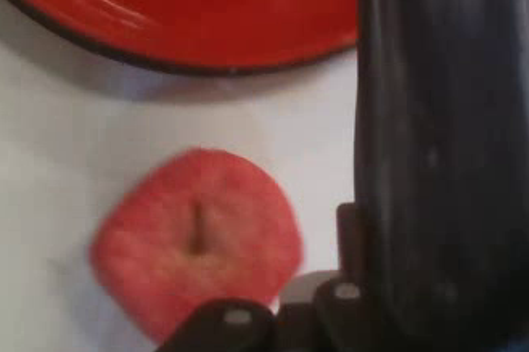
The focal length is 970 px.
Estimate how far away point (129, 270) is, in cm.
31.3
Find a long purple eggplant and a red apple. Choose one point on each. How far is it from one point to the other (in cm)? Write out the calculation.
Long purple eggplant: at (451, 137), depth ≈ 16.3 cm
Red apple: at (205, 233), depth ≈ 32.1 cm
Offset in the image plane ≈ 6.7 cm
Depth offset = 32.1 - 16.3 = 15.8 cm
Total distance = sqrt(offset in the image plane^2 + depth offset^2) = sqrt(6.7^2 + 15.8^2) = 17.2 cm
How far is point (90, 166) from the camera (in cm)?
38.3
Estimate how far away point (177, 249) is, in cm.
31.8
